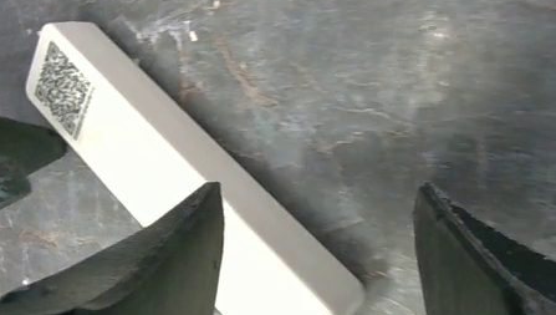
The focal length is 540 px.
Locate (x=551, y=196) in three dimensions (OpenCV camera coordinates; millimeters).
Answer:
(70, 10, 131)

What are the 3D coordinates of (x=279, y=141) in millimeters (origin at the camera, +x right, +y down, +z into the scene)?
(1, -5, 177)

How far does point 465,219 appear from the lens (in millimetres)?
111

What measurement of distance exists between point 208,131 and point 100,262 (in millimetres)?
103

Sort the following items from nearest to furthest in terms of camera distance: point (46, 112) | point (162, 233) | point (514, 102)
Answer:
point (162, 233), point (514, 102), point (46, 112)

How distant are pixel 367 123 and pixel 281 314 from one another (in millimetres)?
63

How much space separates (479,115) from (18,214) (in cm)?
23.5

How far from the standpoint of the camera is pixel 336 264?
170 millimetres

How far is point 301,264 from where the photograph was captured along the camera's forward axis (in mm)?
164

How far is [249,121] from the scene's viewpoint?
0.182 m

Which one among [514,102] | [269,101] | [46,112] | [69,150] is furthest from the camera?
[69,150]

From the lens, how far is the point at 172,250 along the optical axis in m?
0.099

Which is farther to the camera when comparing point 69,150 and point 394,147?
point 69,150

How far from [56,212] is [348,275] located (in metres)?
0.156

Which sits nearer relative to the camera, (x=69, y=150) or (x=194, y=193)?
(x=194, y=193)

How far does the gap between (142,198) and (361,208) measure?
0.250 ft

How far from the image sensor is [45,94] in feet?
0.685

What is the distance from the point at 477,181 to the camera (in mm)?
141

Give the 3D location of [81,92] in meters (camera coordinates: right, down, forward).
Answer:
(-0.069, -0.023, 0.196)

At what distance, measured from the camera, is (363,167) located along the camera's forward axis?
0.527 ft

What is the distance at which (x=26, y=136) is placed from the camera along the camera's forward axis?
0.237 metres

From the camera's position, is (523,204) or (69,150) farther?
(69,150)

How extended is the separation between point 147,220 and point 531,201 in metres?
0.125
